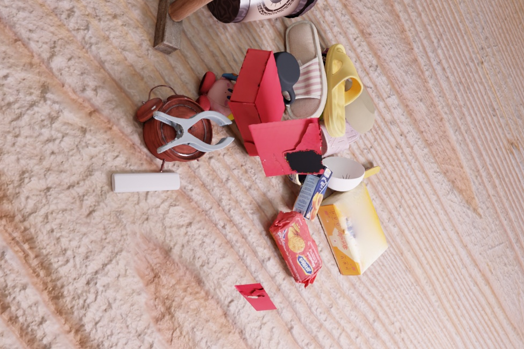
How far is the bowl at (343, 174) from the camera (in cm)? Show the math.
Endpoints: (323, 165), (362, 165)
Physical size ≈ 9.7 cm
Apparent size = 362 − 323 = 39 px
Focal length ≈ 490 px
Distance = focal length × physical size / apparent size = 490 × 9.7 / 39 = 121.9 cm
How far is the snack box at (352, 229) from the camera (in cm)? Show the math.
Endpoints: (336, 192), (366, 269)
Physical size ≈ 21.0 cm
Apparent size = √((366 − 336)² + (269 − 192)²) = 83 px
Distance = focal length × physical size / apparent size = 490 × 21.0 / 83 = 124.0 cm
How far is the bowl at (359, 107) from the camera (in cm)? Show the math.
Endpoints: (371, 97), (348, 124)
Physical size ≈ 9.4 cm
Apparent size = √((371 − 348)² + (124 − 97)²) = 35 px
Distance = focal length × physical size / apparent size = 490 × 9.4 / 35 = 131.6 cm
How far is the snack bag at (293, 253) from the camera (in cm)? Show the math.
Endpoints: (279, 211), (314, 280)
Physical size ≈ 17.2 cm
Apparent size = √((314 − 279)² + (280 − 211)²) = 77 px
Distance = focal length × physical size / apparent size = 490 × 17.2 / 77 = 109.5 cm
